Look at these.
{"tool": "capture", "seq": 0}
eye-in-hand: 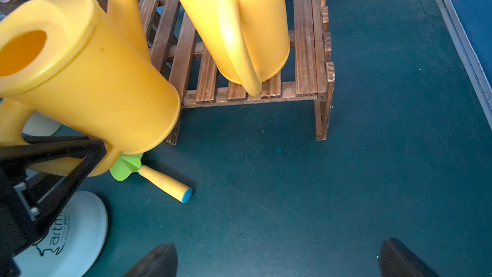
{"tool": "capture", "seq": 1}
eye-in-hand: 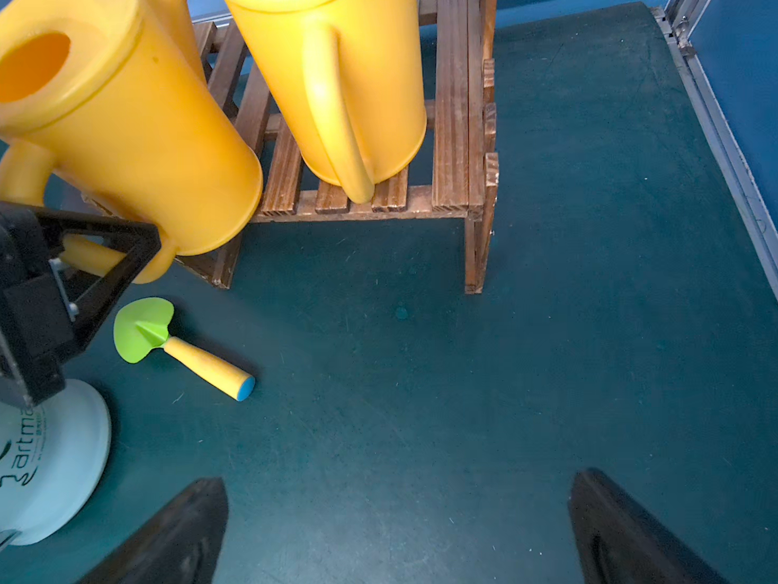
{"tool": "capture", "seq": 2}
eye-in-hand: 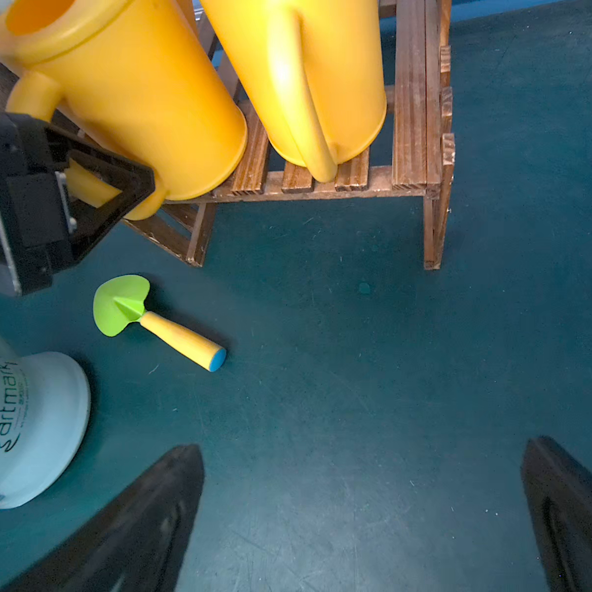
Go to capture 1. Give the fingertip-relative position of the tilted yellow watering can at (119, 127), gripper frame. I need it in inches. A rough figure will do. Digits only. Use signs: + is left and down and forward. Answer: [5, -3, 5]
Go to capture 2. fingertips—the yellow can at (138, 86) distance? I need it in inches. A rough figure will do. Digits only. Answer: 8
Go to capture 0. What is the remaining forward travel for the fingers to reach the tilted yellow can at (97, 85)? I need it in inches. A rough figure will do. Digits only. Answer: 4
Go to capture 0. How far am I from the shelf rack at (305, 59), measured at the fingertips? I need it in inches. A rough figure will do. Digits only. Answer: 8
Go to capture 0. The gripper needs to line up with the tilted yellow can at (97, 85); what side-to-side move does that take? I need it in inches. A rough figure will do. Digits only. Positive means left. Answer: 5
